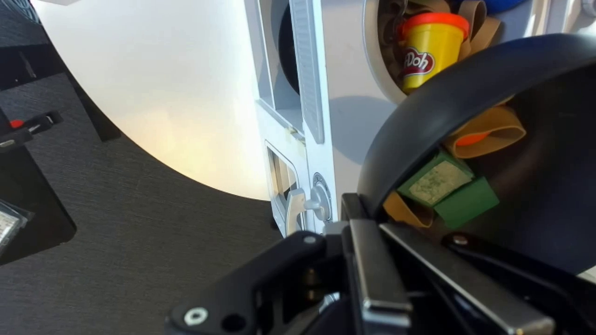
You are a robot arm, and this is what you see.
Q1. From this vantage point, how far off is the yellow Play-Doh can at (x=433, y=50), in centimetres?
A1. 26.2 cm

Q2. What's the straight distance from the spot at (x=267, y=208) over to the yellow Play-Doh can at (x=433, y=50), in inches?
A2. 56.6 in

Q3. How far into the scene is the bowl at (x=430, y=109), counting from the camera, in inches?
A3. 5.0 in

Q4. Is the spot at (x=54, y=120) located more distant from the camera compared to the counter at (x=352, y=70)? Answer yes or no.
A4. yes

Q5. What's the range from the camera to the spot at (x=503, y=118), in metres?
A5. 0.154 m

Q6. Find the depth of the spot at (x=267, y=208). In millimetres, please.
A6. 1648 mm

